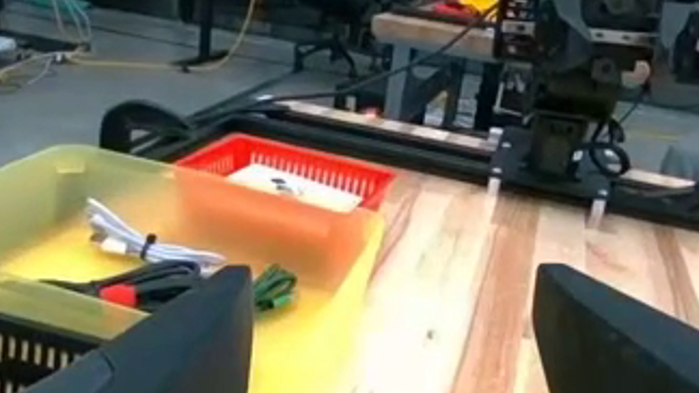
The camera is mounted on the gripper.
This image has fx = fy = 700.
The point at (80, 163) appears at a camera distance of 20.4 in.
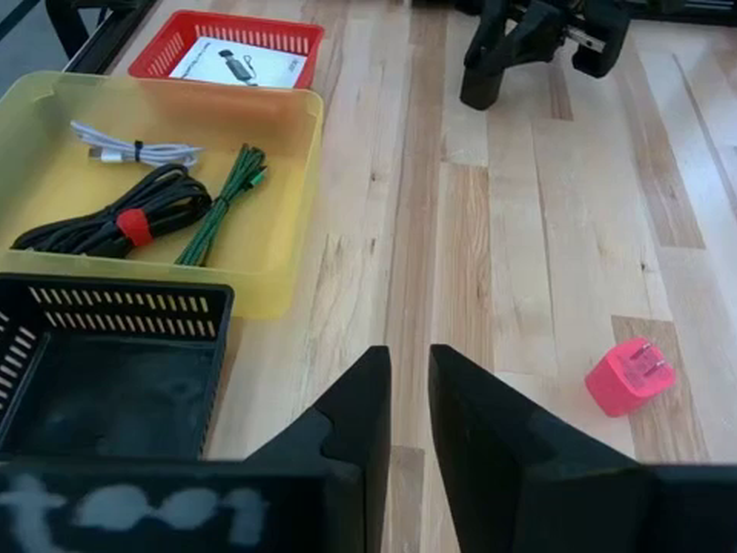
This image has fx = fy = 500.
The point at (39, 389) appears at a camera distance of 12.5 in.
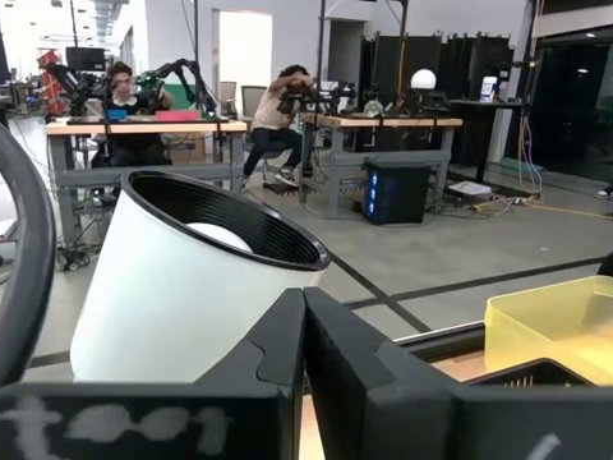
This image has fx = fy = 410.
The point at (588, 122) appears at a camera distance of 198.5 in.
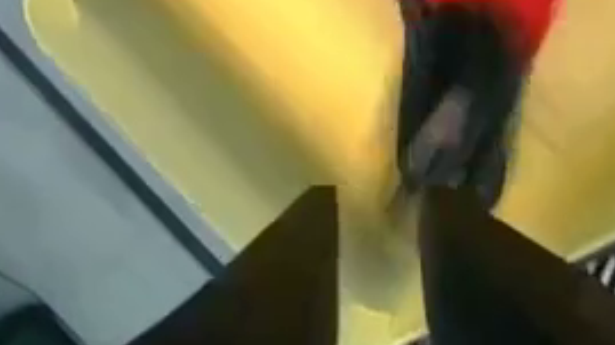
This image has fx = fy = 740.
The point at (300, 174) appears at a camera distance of 12.0 in.
